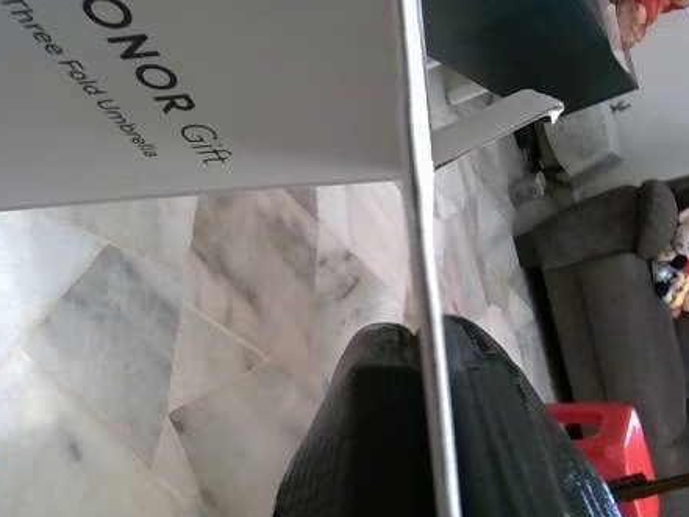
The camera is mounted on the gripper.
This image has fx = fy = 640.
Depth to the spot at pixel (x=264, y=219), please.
Somewhere near 45.0 inches.
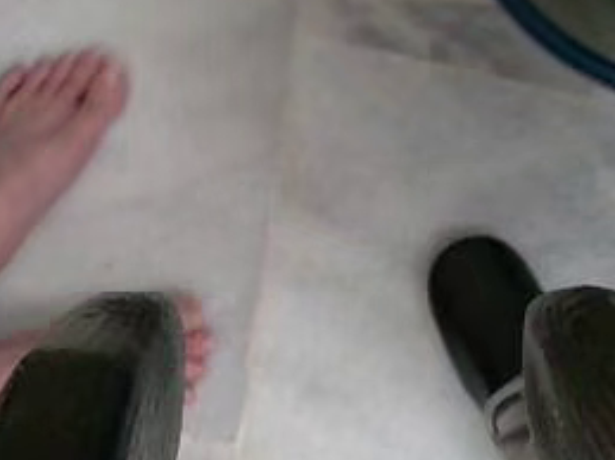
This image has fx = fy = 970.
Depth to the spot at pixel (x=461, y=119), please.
Somewhere near 25.1 inches.
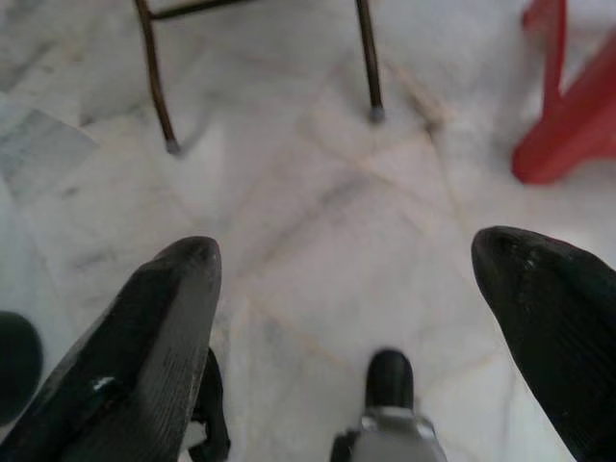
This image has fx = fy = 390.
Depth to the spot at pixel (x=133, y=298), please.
Somewhere near 2.6 inches.
